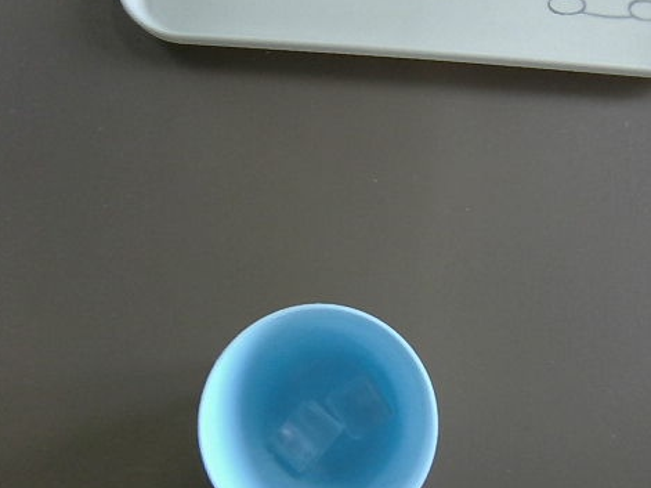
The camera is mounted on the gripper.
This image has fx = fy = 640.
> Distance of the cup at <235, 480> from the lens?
8.3 in
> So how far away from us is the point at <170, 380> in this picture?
11.5 in
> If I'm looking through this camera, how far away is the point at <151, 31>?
12.9 in
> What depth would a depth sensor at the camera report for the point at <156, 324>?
11.8 in
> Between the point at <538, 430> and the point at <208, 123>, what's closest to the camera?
the point at <538, 430>
